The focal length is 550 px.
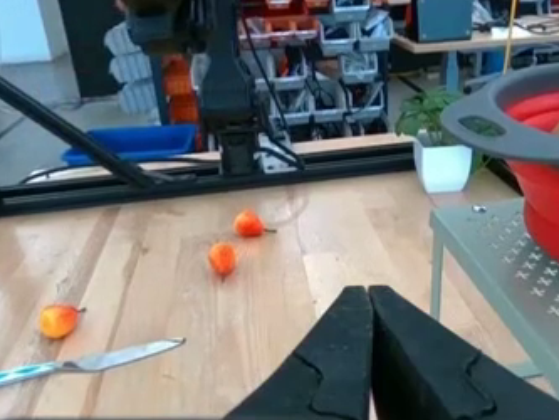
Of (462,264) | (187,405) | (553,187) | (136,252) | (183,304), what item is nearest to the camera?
(553,187)

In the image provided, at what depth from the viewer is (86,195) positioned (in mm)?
812

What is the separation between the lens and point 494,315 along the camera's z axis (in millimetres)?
488

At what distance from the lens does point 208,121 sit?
0.751m

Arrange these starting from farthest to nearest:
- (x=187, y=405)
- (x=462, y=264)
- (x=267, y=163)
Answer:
(x=267, y=163)
(x=187, y=405)
(x=462, y=264)

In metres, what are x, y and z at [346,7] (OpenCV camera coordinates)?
(0.297, -0.883, 2.365)

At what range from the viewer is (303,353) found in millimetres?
75

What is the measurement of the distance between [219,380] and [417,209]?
0.374 m

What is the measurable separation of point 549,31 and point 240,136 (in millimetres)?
2331

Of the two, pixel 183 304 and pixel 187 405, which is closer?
pixel 187 405

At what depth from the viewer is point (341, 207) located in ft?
2.408

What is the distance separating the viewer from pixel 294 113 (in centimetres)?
258.1

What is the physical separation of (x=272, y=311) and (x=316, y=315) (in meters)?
0.044

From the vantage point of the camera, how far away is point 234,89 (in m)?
0.729

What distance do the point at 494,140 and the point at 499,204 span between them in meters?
0.140

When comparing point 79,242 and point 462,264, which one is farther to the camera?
point 79,242

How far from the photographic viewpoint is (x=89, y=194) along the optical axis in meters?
0.816

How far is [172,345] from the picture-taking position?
1.628ft

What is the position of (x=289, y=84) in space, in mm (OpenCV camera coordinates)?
(51, -580, 2536)

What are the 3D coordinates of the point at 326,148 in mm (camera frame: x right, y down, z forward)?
(80, -102, 908)

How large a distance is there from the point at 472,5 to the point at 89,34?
107.89 inches

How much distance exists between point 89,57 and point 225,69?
3677 mm

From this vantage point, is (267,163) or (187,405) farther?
(267,163)
